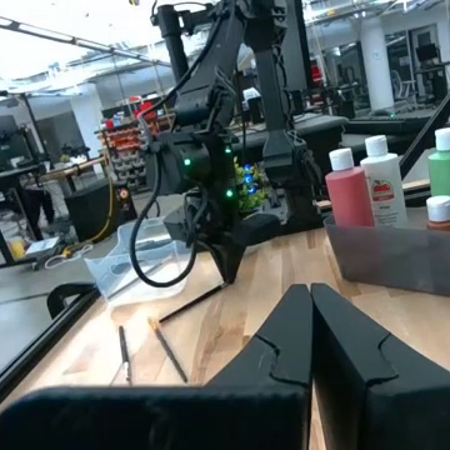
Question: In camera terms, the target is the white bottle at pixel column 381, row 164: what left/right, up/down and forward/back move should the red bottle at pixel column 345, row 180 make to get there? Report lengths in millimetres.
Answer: right: 53, up: 25, forward: 29

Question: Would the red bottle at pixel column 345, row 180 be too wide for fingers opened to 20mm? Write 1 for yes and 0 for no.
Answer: 1

